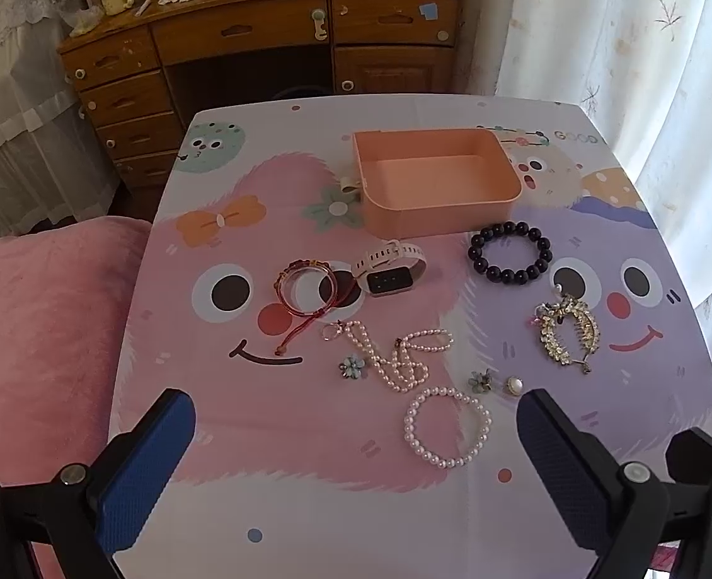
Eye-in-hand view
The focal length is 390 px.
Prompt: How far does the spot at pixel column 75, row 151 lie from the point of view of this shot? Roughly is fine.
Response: about 104 cm

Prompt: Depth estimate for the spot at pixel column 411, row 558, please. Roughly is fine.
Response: about 26 cm

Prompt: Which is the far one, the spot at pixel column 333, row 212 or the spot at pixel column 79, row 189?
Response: the spot at pixel column 79, row 189

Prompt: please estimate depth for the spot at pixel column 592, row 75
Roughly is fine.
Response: about 49 cm

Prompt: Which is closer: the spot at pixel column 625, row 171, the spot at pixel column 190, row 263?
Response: the spot at pixel column 190, row 263

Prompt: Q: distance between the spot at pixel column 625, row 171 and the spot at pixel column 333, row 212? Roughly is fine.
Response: about 45 cm

